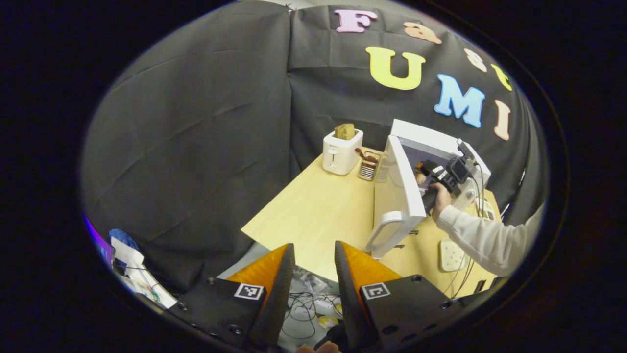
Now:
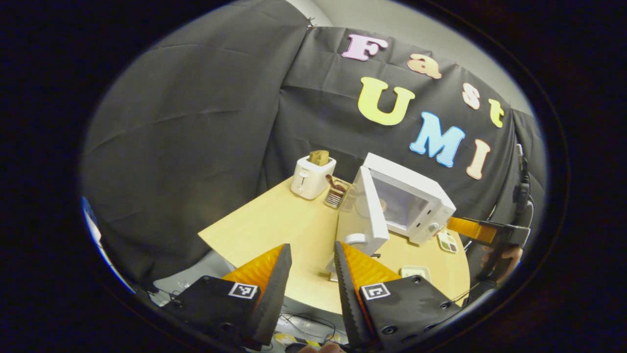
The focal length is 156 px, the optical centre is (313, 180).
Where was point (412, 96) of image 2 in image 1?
[422, 60]
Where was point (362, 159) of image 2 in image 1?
[390, 126]
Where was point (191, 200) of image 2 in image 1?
[228, 196]
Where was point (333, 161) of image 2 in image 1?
[360, 132]
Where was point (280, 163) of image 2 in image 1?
[308, 143]
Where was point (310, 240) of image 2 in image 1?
[349, 218]
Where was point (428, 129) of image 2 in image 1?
[448, 90]
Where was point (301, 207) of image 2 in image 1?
[336, 184]
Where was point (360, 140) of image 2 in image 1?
[383, 108]
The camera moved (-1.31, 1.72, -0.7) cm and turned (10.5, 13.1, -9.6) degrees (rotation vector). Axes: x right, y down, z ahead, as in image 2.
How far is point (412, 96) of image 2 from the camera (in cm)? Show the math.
Same point in image 1: (422, 60)
Lens distortion: too large to triangulate
Depth ≈ 69.6 cm
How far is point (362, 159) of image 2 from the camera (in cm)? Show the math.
Same point in image 1: (390, 126)
Lens distortion: too large to triangulate
Depth ≈ 95.8 cm
